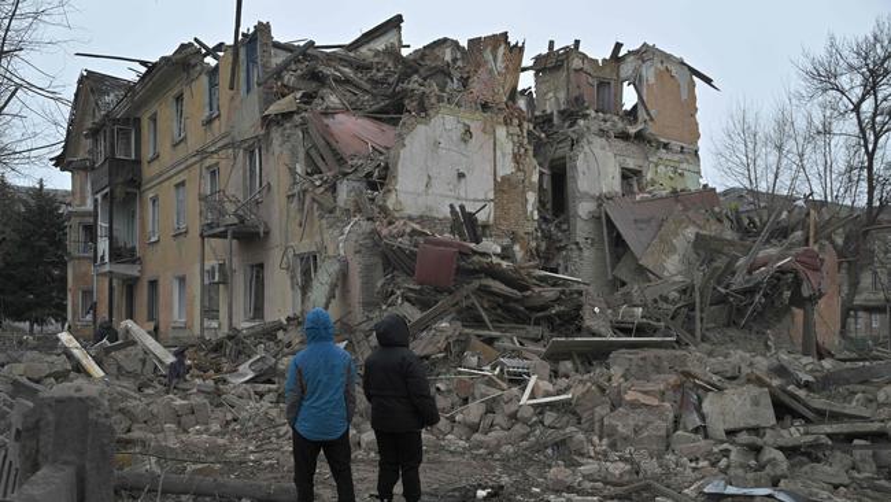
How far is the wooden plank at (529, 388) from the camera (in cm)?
938.3
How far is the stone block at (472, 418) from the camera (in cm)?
917.2
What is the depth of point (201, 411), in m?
10.117
